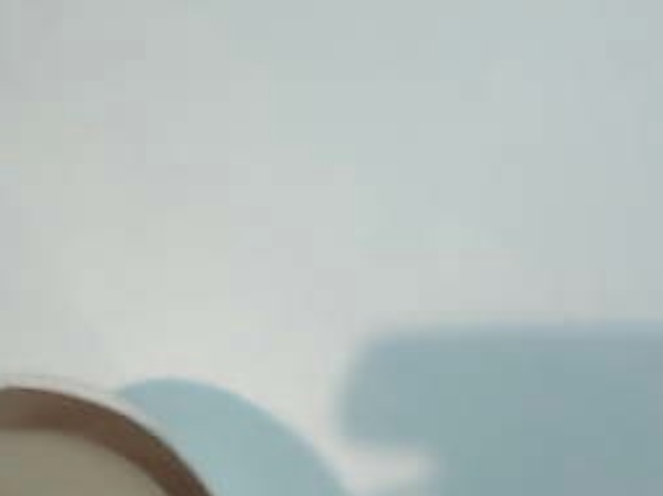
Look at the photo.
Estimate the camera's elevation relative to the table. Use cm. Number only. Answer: 27.8
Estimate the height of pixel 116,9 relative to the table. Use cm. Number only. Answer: 0.0
